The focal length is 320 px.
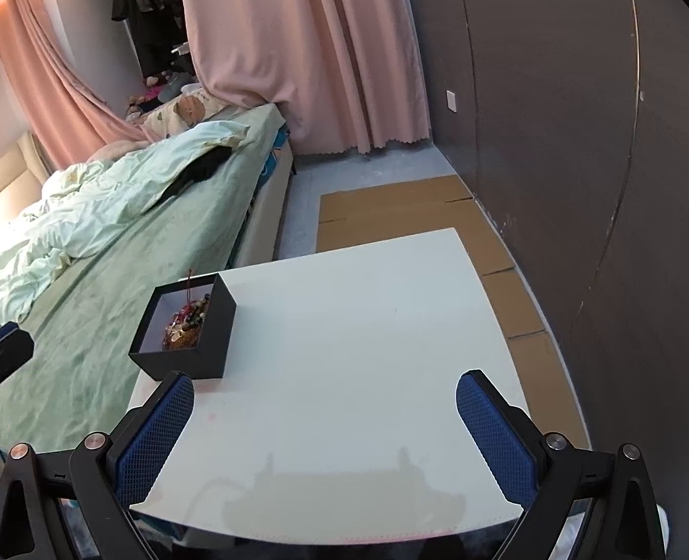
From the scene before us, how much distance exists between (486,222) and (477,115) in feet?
1.332

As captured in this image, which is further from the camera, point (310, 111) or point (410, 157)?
point (410, 157)

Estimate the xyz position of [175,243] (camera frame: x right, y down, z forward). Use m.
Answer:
(-0.345, -0.076, 0.581)

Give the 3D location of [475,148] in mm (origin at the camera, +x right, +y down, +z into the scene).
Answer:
(518, -509, 1087)

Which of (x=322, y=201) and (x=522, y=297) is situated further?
(x=322, y=201)

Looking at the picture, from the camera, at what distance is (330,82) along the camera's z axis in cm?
141.1

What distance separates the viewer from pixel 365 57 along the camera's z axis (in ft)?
4.242

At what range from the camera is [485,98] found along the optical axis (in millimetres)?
851

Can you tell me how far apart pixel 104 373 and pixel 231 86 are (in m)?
1.490

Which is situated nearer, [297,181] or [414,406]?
[414,406]

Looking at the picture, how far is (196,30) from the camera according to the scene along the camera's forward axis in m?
1.072

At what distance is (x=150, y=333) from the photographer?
0.335 metres

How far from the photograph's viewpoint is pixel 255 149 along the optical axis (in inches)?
39.82

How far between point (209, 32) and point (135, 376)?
1.613 m

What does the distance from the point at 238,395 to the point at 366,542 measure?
198 millimetres

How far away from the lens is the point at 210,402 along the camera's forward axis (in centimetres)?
30.2

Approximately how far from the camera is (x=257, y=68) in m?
1.297

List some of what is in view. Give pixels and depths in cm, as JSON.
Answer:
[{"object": "white table", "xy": [360, 330], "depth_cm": 33.8}, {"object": "small black open box", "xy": [216, 336], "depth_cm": 33.1}, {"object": "green sheet", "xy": [124, 258], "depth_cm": 58.9}]
